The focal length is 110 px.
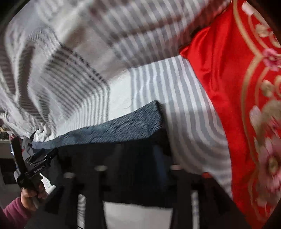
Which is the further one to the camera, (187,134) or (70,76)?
(70,76)

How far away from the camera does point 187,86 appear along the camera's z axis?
156 millimetres

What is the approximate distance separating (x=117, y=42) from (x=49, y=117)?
368mm

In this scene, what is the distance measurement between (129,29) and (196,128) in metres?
0.17

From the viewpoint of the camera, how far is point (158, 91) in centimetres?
17.7

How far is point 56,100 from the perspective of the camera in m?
0.24

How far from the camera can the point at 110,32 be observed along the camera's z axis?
0.12m

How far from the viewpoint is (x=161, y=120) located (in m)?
0.15

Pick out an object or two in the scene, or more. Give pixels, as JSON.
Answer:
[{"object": "slack waistband", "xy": [112, 130]}]

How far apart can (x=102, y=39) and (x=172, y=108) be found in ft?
0.50

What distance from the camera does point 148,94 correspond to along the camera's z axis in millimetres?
187

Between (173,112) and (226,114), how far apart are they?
0.09m

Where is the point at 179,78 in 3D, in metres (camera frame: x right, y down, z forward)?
(0.068, -0.068, 0.164)

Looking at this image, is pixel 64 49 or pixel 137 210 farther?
pixel 137 210

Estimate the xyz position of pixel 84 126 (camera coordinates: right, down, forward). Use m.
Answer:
(-0.146, 0.020, 0.266)

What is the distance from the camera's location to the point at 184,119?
6.01 inches

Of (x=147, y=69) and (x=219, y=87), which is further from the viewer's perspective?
(x=147, y=69)

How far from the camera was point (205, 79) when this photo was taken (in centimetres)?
14.1
